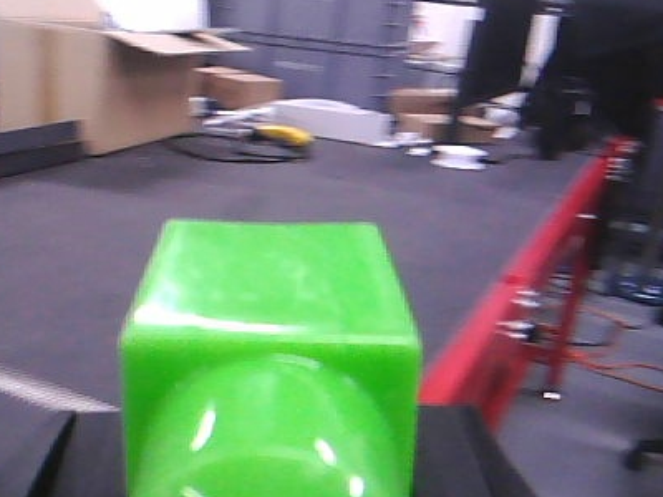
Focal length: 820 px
measured depth of pixel [401, 166] ... 1.83 meters
the open cardboard box @ [73, 75] to the glossy bright green block @ [272, 315] dist ... 1.56 meters
camera-to-pixel [261, 93] distance ... 2.29 meters
the glossy bright green block @ [272, 315] depth estimate ... 0.10 meters
pixel [401, 166] / pixel [96, 252] distance ... 0.89 meters
